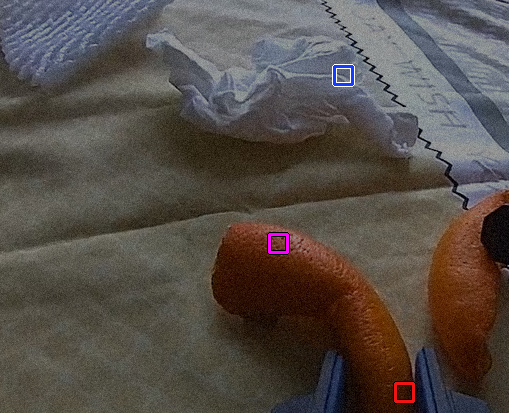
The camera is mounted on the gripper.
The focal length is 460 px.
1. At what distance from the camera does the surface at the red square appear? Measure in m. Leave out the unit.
0.104
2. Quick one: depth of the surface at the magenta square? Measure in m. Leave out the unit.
0.130
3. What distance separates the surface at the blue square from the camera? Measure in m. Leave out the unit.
0.190
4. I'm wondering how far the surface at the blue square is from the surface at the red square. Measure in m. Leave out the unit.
0.134
